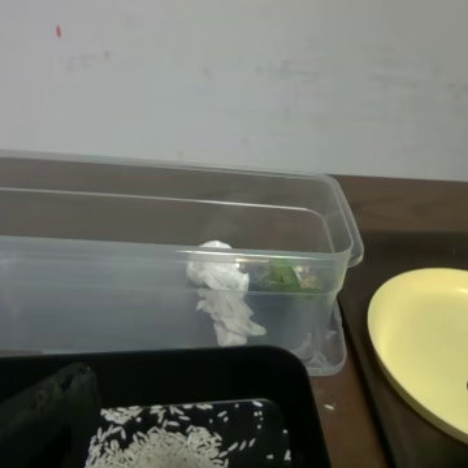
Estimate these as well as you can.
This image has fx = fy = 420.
How far do I shift left or right to line up with the plate seen at <454, 317>? Give it in inches. Leave out the unit. Count left as positive. -5.9
Tell me the along-axis distance from the gripper's tips to the plate seen at <454, 317>. Give it in inches. Leave out the unit. 8.9
